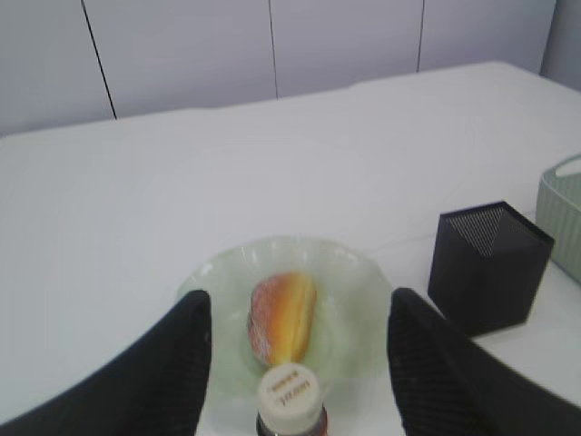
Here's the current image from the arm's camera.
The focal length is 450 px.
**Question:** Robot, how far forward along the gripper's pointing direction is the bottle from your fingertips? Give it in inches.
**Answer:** Around 2.5 inches to go.

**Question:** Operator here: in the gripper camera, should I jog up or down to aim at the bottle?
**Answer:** It's down.

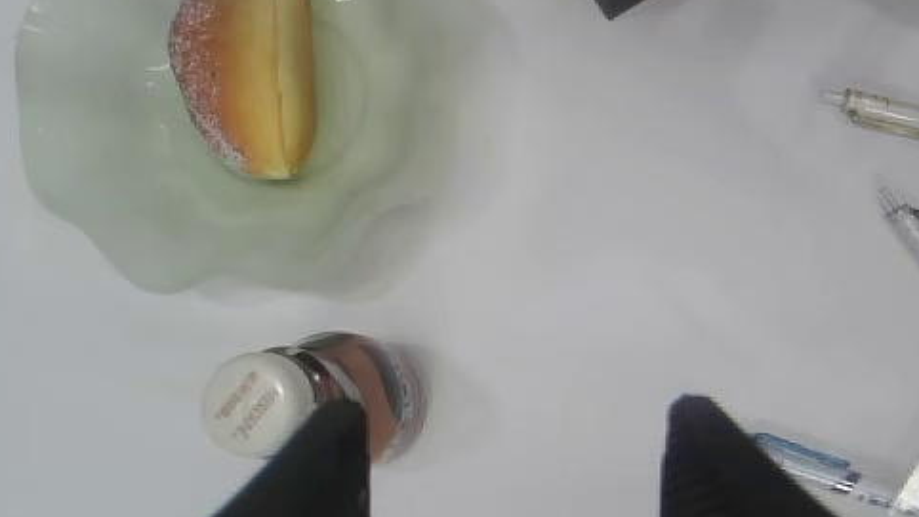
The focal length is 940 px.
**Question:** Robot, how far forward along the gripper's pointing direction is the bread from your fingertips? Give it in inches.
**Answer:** Around 12.9 inches to go.

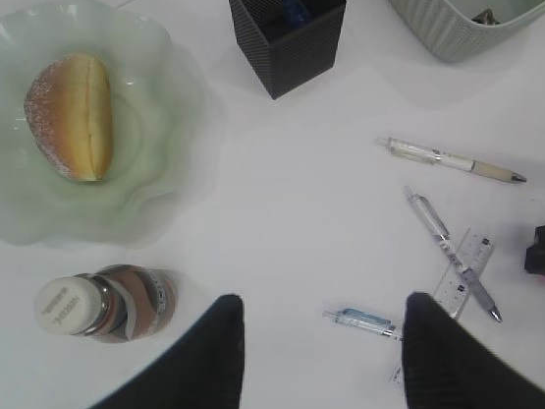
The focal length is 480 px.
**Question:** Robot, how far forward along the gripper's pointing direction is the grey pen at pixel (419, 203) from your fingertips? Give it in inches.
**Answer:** Around 12.6 inches to go.

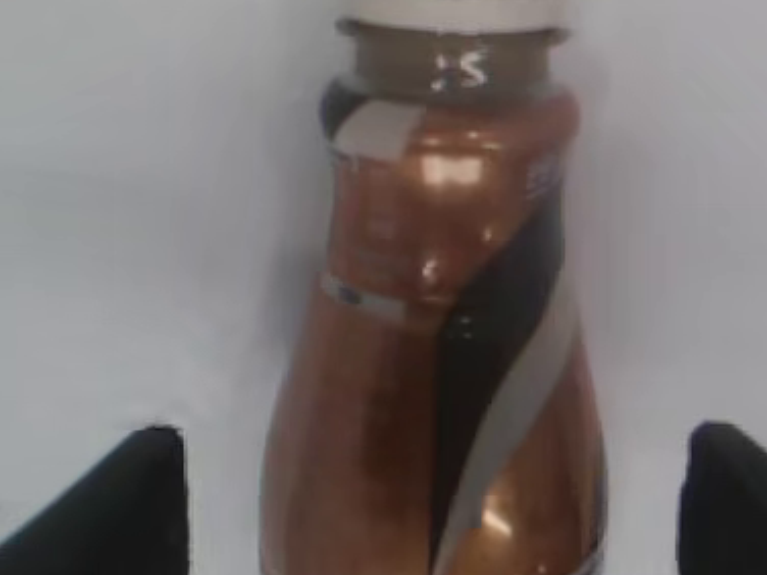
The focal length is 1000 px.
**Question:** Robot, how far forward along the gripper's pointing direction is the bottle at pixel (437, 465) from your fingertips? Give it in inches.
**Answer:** Around 0.6 inches to go.

